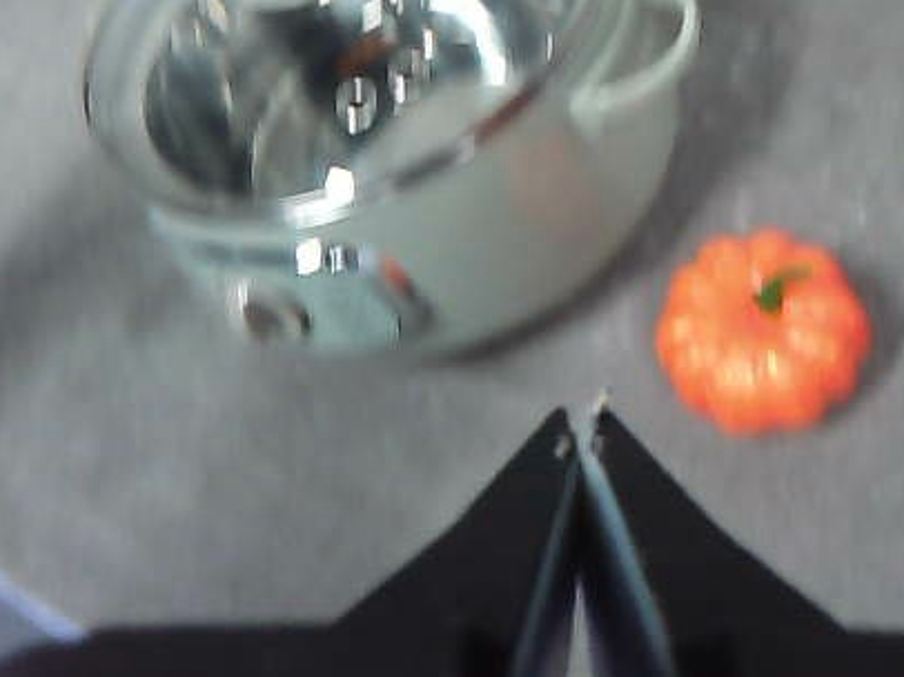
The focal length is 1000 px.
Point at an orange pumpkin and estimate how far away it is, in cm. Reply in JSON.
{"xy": [764, 326], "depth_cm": 38.1}
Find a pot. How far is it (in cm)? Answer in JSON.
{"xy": [381, 76], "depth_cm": 54.3}
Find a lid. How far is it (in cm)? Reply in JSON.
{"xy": [397, 7], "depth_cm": 52.4}
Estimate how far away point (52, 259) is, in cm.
58.9
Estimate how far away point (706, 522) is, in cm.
9.6
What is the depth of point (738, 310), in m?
0.386
